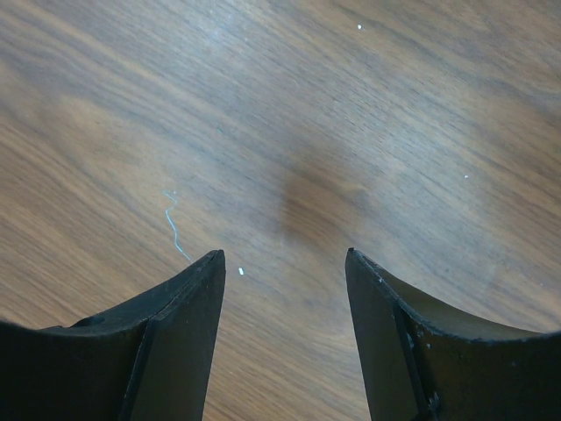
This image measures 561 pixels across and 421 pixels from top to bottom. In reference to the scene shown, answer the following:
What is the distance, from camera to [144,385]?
6.6 cm

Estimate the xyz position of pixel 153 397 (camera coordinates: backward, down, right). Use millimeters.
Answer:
(-72, 38, -28)

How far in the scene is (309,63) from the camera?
21.3 centimetres

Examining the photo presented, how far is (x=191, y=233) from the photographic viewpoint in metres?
0.245

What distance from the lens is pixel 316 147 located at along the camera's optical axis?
22.3 centimetres

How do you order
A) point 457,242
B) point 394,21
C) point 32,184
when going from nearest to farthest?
point 394,21 < point 457,242 < point 32,184

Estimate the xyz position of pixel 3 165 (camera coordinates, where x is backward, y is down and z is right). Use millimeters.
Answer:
(-253, -38, -211)

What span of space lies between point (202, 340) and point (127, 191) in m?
0.169

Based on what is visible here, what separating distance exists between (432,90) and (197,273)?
0.178 metres

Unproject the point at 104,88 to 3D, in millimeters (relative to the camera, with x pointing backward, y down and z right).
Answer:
(-232, -87, -125)

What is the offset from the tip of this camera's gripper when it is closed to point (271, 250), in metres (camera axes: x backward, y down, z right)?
(-0.091, 0.006, -0.010)

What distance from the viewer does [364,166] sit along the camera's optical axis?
0.221m

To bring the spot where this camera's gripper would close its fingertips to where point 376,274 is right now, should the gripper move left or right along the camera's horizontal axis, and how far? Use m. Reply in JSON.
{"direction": "right", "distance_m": 0.030}

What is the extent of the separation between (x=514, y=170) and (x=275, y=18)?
0.175 meters

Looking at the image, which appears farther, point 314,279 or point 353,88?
point 314,279

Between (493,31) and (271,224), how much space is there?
177mm

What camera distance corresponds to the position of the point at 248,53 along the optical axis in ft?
0.711

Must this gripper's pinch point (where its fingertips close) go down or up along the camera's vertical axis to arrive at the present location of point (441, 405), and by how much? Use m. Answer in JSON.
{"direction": "down", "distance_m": 0.018}

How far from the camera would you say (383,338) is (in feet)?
0.304

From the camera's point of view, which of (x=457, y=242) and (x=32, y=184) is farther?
(x=32, y=184)

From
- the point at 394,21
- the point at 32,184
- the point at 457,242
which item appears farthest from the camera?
the point at 32,184

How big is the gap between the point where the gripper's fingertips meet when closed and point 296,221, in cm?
8.6

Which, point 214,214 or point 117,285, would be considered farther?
point 117,285

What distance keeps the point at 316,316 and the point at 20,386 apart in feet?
0.713

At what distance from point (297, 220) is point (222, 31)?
0.130 meters

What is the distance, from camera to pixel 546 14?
0.632 feet

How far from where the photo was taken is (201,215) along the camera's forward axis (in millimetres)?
242
